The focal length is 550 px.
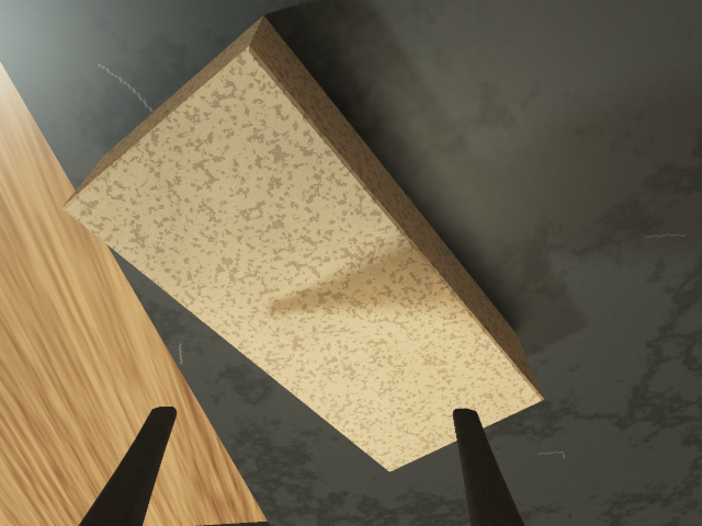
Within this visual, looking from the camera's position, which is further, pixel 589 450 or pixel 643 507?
pixel 643 507

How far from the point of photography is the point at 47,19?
145 mm

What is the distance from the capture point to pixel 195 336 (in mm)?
211

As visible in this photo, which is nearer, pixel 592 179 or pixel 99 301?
pixel 592 179

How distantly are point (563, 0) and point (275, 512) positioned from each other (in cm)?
26.0

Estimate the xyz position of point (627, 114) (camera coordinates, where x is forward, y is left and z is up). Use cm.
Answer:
(16.5, -8.4, 4.5)

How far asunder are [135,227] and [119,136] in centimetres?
3.8

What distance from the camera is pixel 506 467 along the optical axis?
0.267m

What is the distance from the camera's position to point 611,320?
21.4 centimetres

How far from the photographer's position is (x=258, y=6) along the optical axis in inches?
5.69

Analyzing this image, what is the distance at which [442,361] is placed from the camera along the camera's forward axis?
0.575 feet

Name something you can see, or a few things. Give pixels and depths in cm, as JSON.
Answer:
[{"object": "box", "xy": [305, 254], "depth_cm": 15.0}]

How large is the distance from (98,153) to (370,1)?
9.2 cm

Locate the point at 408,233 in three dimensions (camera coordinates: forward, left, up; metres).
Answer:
(0.150, -0.016, 0.008)

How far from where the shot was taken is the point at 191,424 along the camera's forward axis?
0.241 metres

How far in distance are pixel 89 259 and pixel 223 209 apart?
0.250ft

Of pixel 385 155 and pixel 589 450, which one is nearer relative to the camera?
pixel 385 155

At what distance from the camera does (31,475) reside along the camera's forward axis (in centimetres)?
25.8
